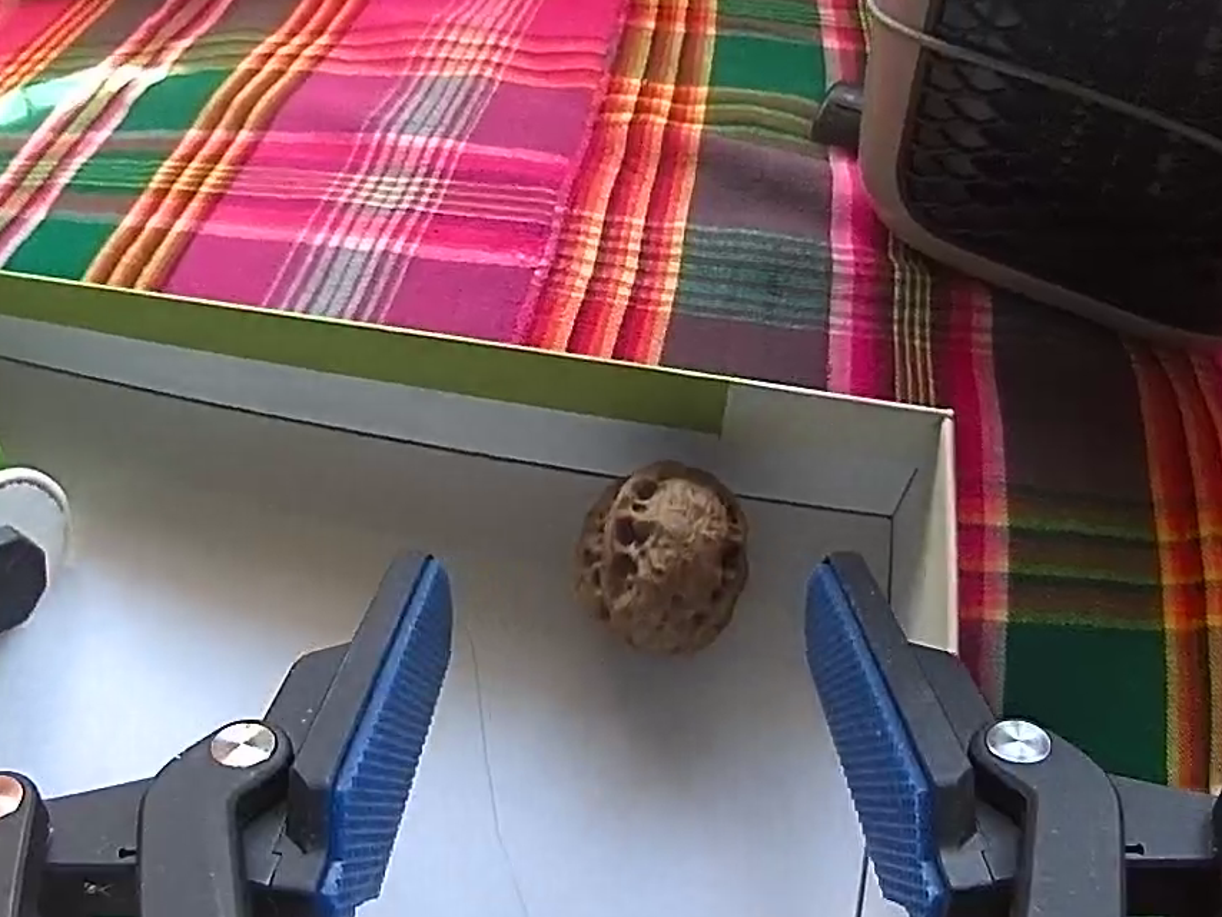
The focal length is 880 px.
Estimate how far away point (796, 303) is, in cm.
20.2
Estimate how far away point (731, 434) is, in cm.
15.2
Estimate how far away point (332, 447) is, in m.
0.177
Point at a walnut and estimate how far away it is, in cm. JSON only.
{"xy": [664, 577], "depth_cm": 13.2}
